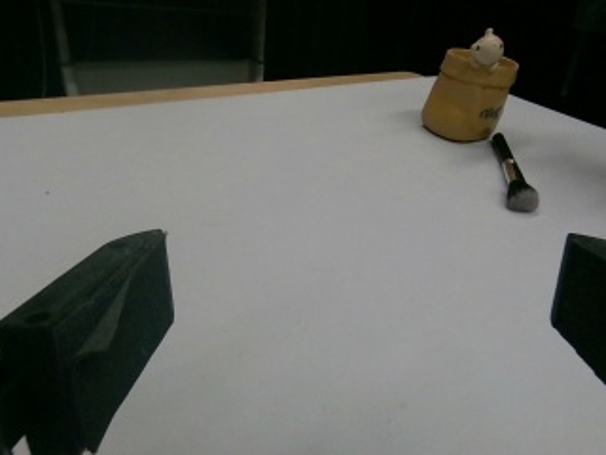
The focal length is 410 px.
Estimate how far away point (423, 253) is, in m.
0.259
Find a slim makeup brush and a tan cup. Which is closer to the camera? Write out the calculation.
Slim makeup brush: at (521, 194), depth ≈ 31.7 cm
Tan cup: at (463, 109), depth ≈ 40.7 cm
Compare the depths: 31.7 < 40.7
Closer: slim makeup brush
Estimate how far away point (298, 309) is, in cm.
20.4
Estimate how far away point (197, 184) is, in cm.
29.0
